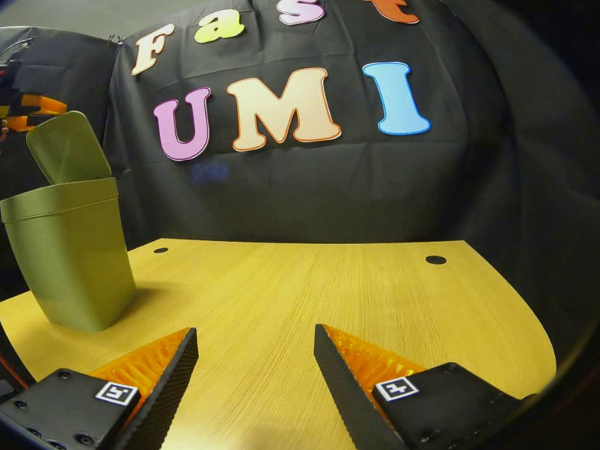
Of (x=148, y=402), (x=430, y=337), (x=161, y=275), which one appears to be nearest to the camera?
(x=148, y=402)

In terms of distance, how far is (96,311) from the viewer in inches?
11.39

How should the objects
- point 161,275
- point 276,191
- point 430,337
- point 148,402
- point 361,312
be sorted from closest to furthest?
point 148,402 → point 430,337 → point 361,312 → point 161,275 → point 276,191

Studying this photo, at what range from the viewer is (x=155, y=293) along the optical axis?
1.472 feet

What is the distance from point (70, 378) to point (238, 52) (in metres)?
1.042

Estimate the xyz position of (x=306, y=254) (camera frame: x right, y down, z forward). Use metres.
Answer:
(0.019, 0.087, 0.670)

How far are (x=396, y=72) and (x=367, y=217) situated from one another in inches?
21.21

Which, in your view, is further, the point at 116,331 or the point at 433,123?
the point at 433,123

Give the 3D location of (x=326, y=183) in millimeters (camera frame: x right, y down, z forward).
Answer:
(82, -141, 743)

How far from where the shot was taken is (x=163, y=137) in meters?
0.856

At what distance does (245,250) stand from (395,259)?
1.384 feet

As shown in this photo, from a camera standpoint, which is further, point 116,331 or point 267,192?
point 267,192

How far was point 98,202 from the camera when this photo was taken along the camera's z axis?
1.037 feet

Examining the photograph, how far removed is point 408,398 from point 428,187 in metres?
0.729

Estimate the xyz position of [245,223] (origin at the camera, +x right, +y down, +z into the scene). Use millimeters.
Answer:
(-184, -6, 844)

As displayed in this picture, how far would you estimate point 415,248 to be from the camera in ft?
2.165

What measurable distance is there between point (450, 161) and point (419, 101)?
220 millimetres

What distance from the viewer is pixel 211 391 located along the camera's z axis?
20.6 centimetres

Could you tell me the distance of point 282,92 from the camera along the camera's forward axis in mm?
703

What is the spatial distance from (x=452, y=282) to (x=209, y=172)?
0.818m

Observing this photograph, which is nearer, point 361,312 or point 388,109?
point 361,312

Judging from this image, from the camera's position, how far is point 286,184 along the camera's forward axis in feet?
2.536

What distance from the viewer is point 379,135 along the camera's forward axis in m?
0.670
